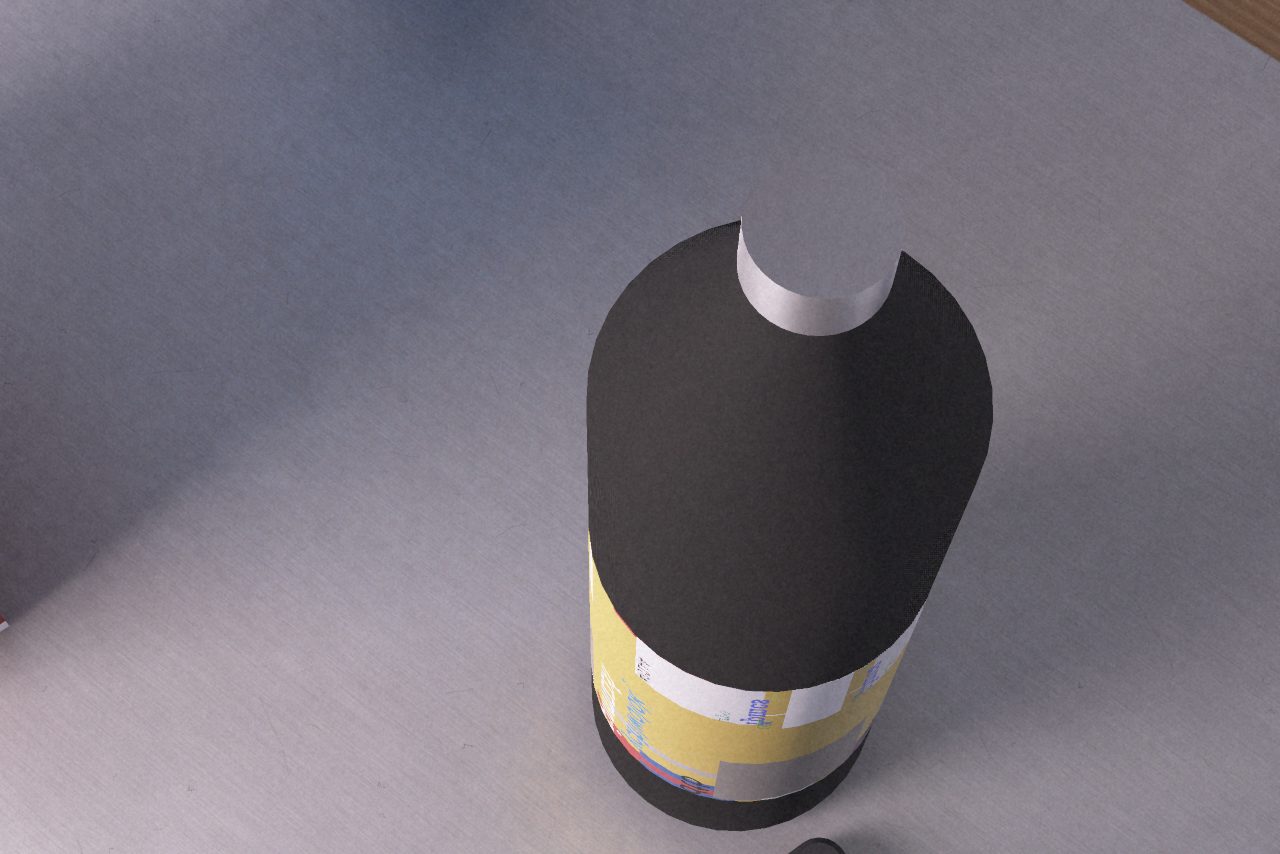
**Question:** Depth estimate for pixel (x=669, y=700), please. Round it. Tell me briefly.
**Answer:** The camera is 56 centimetres from pixel (x=669, y=700).

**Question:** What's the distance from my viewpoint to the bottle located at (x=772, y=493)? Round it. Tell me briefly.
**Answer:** That's 44 centimetres.

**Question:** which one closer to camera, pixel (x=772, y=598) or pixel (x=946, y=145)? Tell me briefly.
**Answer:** Going with pixel (x=772, y=598).

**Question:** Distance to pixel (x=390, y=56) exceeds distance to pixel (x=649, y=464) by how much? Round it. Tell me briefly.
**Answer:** Estimated 32 centimetres.

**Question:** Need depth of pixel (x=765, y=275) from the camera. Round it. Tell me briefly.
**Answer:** About 40 centimetres.

